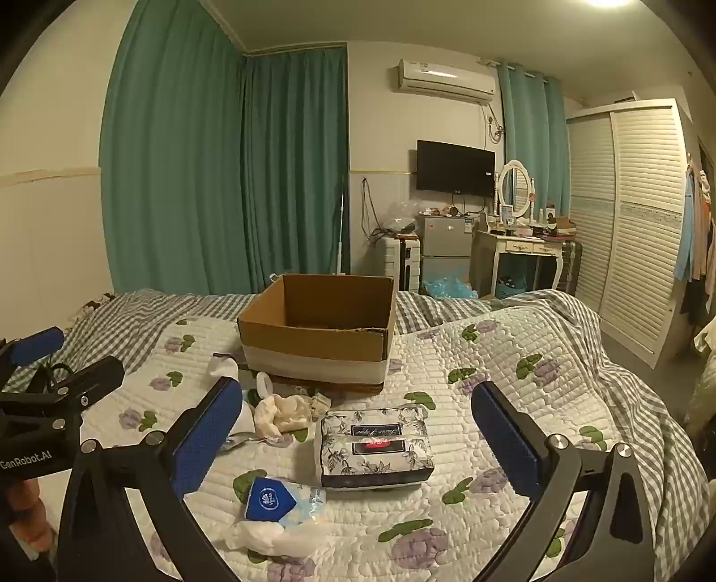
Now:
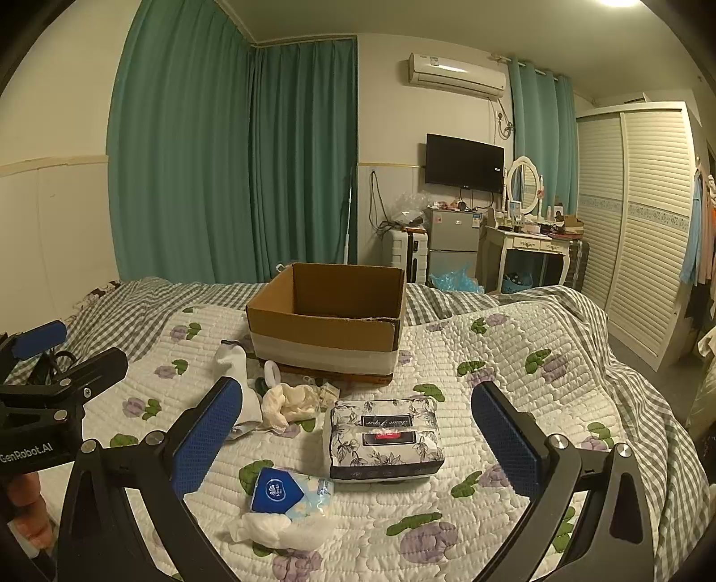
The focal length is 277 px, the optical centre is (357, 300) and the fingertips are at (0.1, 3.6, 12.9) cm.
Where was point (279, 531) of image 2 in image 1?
[273, 538]
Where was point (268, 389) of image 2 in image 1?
[260, 400]
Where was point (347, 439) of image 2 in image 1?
[338, 449]
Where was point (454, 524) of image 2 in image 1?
[444, 530]
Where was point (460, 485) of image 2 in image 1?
[451, 491]
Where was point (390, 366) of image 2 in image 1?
[381, 376]
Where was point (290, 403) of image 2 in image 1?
[282, 413]
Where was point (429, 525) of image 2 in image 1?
[420, 531]
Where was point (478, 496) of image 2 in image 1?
[469, 502]
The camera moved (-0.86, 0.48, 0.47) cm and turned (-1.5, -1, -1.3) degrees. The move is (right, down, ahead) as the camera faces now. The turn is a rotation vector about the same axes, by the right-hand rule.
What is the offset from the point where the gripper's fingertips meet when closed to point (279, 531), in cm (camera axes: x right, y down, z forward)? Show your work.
Match in image 1: (273, 538)
Lens distortion: too large to triangulate
Estimated depth: about 16.4 cm
Right of the camera: about -6.5 cm
Down from the camera: about 19.3 cm
Offset = (right, down, depth) - fingertips = (-6.5, 19.3, 16.4) - (0.1, 3.6, 12.9) = (-6.6, 15.7, 3.5) cm
Between the fingers? no
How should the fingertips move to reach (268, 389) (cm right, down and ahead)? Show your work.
Match in image 1: (260, 400)
Lens distortion: small
Corrected for the turn = (260, 400) rotated by (1.5, 1, 1.3) degrees = (264, 389)
Parallax in x = 264 - 268 = -4 px, too small to triangulate
Estimated depth: about 35.0 cm
Right of the camera: about -12.1 cm
Down from the camera: about 12.1 cm
Offset = (right, down, depth) - fingertips = (-12.1, 12.1, 35.0) - (0.1, 3.6, 12.9) = (-12.2, 8.5, 22.1) cm
Between the fingers? no
